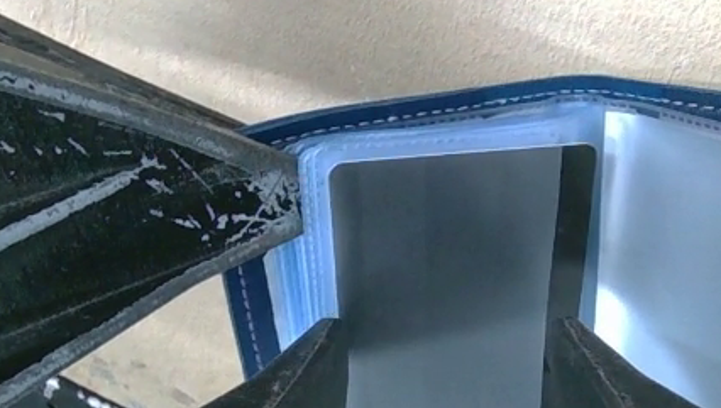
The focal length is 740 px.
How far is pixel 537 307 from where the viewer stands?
0.155 m

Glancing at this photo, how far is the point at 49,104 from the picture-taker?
4.61 inches

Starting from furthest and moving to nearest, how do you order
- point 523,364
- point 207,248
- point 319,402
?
1. point 523,364
2. point 207,248
3. point 319,402

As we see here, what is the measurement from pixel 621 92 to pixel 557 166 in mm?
20

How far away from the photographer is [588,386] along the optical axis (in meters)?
0.102

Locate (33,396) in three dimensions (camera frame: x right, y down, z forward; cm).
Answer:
(-12.6, 7.5, 29.7)

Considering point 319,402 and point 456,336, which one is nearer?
point 319,402

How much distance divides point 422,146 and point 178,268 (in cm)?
5.0

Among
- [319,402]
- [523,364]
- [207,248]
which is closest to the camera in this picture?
[319,402]

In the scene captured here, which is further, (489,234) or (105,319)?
(489,234)

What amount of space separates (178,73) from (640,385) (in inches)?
6.01

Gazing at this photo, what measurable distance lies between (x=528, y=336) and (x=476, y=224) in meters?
0.030

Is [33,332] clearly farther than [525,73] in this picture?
No

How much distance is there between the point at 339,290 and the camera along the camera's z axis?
15.2 centimetres

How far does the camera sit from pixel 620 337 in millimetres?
150

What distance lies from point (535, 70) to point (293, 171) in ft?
0.195

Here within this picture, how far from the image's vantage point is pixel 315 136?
0.477 ft

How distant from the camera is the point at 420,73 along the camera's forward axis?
17.5 cm

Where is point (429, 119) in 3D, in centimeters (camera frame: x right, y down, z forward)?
(1.4, -1.6, 14.6)

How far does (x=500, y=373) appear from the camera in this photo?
6.33 inches

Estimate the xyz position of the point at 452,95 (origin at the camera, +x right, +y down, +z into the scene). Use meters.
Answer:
(0.019, -0.021, 0.148)

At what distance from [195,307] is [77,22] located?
90 mm

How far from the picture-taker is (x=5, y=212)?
0.120 meters
